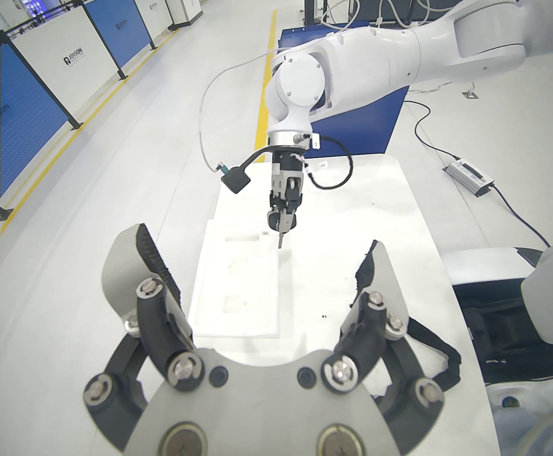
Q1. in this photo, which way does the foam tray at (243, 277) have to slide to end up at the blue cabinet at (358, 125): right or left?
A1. right

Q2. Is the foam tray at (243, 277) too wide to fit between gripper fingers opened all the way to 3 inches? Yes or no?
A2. Yes

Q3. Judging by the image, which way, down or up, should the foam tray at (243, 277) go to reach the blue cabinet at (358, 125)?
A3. up

